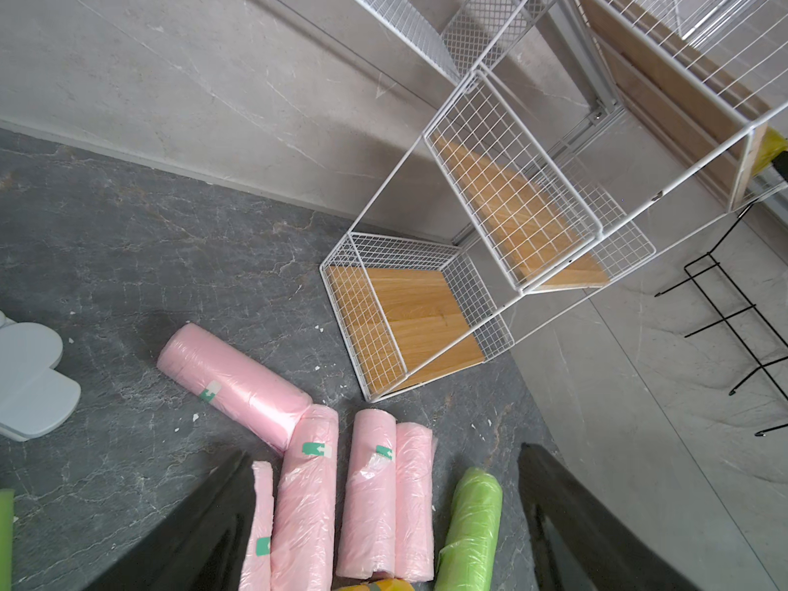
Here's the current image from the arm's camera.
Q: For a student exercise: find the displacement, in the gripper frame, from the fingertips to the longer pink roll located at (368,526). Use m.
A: 0.018 m to the left, 0.227 m down and 0.109 m forward.
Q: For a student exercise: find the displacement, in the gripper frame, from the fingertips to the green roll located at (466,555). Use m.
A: 0.080 m to the right, 0.301 m down and 0.123 m forward.
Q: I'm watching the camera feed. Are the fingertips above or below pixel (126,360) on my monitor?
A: Below.
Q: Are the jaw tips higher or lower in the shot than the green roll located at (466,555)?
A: Higher.
